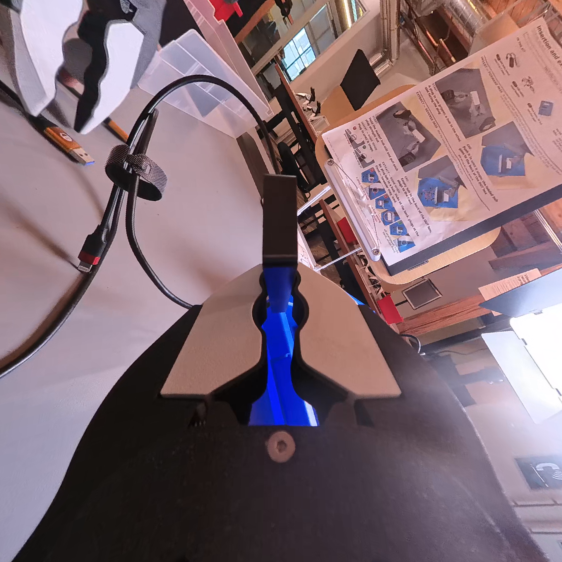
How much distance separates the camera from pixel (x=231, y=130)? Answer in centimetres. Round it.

Roughly 51 cm.

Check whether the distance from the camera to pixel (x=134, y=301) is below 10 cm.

Nope.

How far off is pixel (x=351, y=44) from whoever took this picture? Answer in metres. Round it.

Roughly 4.12 m.

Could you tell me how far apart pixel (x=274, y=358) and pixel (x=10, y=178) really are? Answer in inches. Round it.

Roughly 9 in.

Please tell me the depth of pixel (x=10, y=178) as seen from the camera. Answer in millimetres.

Roughly 147 mm.

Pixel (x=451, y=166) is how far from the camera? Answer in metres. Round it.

Roughly 0.43 m.

